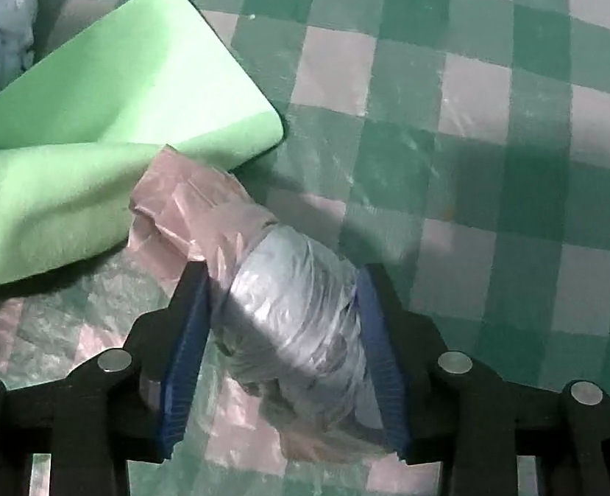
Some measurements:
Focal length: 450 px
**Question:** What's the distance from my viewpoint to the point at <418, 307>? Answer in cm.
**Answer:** The point at <418, 307> sits about 16 cm away.

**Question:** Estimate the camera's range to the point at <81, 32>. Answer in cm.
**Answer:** Somewhere near 16 cm.

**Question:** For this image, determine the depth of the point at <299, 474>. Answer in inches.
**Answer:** Around 6 in.

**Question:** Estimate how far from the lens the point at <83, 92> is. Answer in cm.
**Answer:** Estimated at 16 cm.

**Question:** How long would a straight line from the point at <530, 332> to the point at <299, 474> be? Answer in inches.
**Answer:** Estimated: 4 in.

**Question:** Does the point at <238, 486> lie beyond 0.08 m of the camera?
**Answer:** yes

